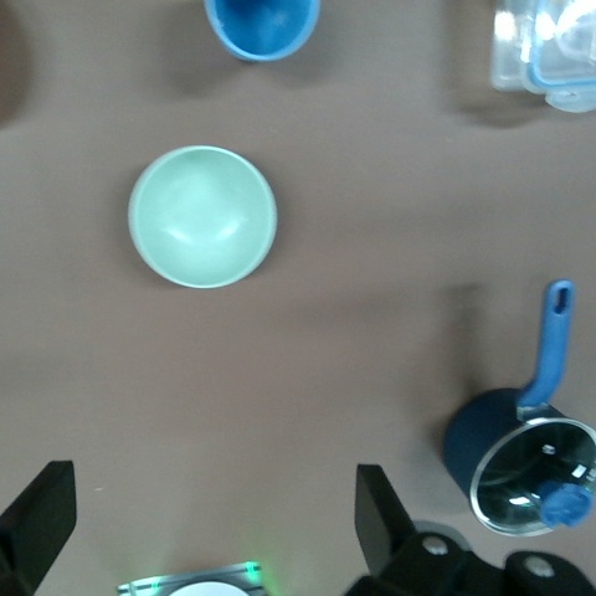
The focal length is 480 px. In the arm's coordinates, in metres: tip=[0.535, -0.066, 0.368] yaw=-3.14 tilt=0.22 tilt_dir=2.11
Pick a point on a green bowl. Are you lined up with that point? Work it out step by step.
Green bowl: at (203, 205)
Where the gripper would land: (198, 255)
Offset right in the image ≈ 0.008 m
Offset up in the image ≈ 0.051 m
Image right, in the arm's axes = (cos(yaw), sin(yaw)) = (cos(-3.14), sin(-3.14)) = (-1.000, -0.002)
Image up, in the arm's axes = (-sin(yaw), cos(yaw)) = (0.002, -1.000)
Move = offset right × image right + offset up × image up = 0.008 × (-1.000, -0.002) + 0.051 × (0.002, -1.000) = (-0.008, -0.051) m
Goal = tip + move = (0.535, -0.066) + (-0.008, -0.051) = (0.527, -0.117) m
Length of the move = √((-0.008)² + (-0.051)²) = 0.052 m
Lined up (within 0.02 m)? 0.052 ≥ 0.02, so no
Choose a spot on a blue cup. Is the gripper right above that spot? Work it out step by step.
Blue cup: at (257, 30)
Where the gripper would land: (198, 255)
Offset right in the image ≈ 0.066 m
Offset up in the image ≈ 0.217 m
Image right, in the arm's axes = (cos(yaw), sin(yaw)) = (cos(-3.14), sin(-3.14)) = (-1.000, -0.002)
Image up, in the arm's axes = (-sin(yaw), cos(yaw)) = (0.002, -1.000)
Move = offset right × image right + offset up × image up = 0.066 × (-1.000, -0.002) + 0.217 × (0.002, -1.000) = (-0.066, -0.217) m
Goal = tip + move = (0.535, -0.066) + (-0.066, -0.217) = (0.469, -0.283) m
Length of the move = √((-0.066)² + (-0.217)²) = 0.227 m
Lined up (within 0.02 m)? 0.227 ≥ 0.02, so no
